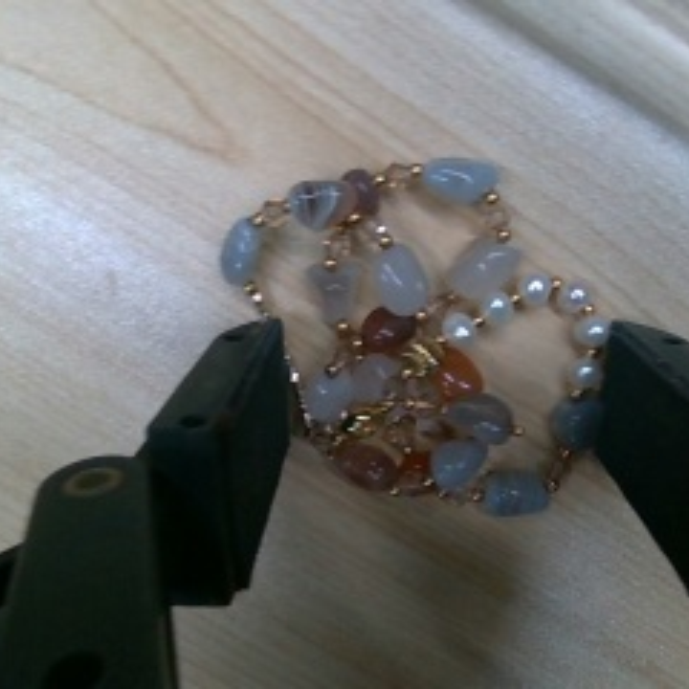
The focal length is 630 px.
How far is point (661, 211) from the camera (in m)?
0.100
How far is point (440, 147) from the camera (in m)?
0.099
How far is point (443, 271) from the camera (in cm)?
10.2
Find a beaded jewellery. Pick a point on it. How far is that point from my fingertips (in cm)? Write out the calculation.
Where the fingertips would meet: at (441, 380), depth ≈ 11.2 cm
Beaded jewellery: at (403, 414), depth ≈ 10.2 cm
Ahead = object depth − fingertip depth = 10.2 − 11.2 = -1.0 cm
Right of the fingertips ≈ -0.7 cm
Down from the fingertips ≈ 0.5 cm
Straight-line distance = √(ahead² + right² + down²) = √((-1.0)² + (-0.7)² + 0.5²) = 1.3 cm
